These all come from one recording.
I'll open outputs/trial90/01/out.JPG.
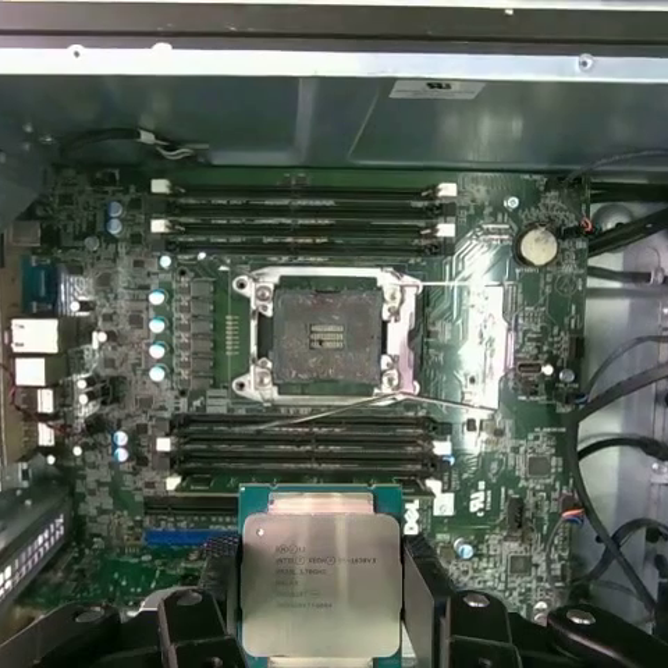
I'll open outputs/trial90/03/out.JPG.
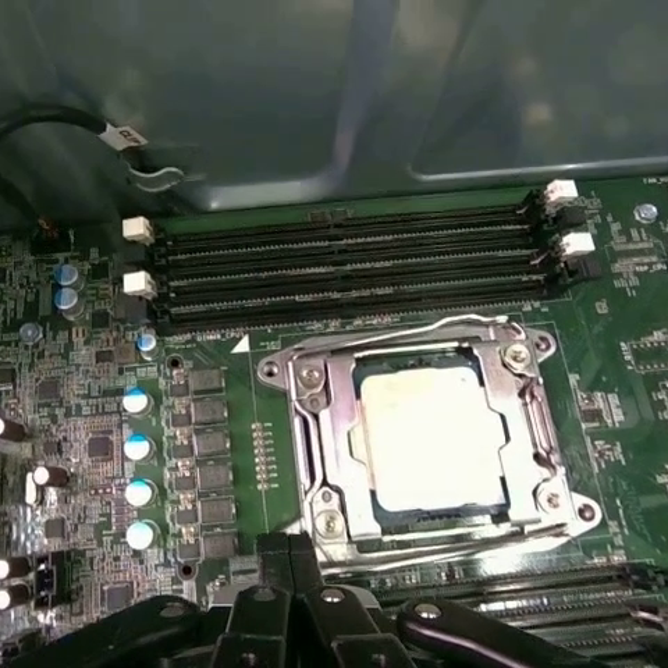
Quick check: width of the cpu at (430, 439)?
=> 4.4cm
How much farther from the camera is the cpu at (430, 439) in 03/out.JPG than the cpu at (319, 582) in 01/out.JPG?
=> 2.5cm
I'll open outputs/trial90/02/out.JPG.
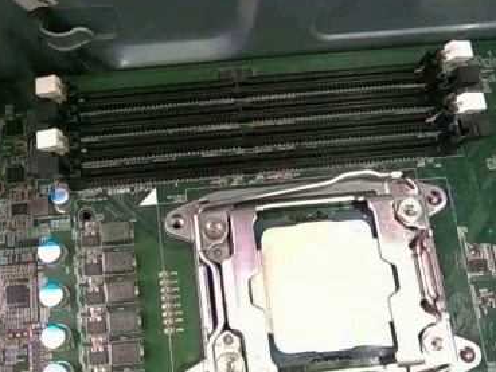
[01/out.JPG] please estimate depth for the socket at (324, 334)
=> 30.2cm
